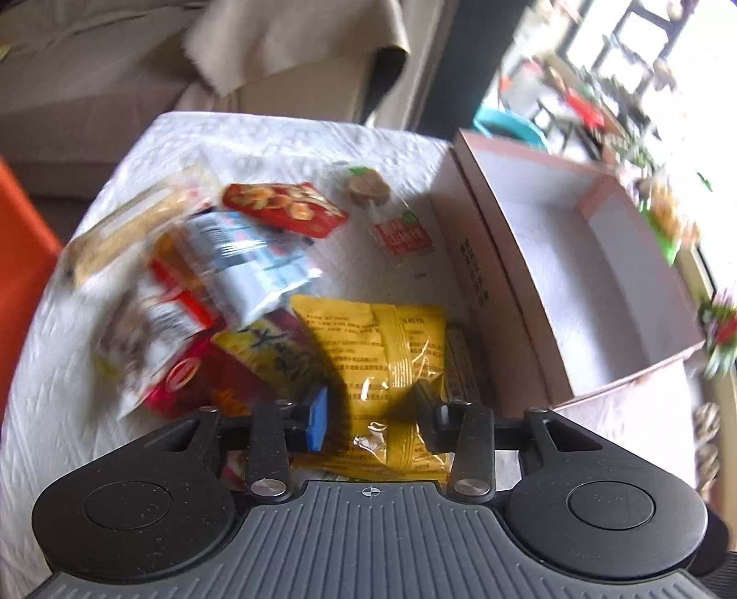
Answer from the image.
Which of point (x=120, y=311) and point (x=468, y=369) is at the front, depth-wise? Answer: Going with point (x=120, y=311).
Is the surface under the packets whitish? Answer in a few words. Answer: Yes, it's whitish.
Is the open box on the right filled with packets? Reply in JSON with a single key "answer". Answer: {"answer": "no"}
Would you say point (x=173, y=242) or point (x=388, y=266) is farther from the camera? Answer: It's point (x=388, y=266).
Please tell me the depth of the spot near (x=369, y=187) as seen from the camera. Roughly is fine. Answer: I'd estimate 259 mm.
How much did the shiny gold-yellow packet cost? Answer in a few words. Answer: Can't tell from the photo.
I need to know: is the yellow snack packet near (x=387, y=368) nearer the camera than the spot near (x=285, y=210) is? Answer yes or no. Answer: yes
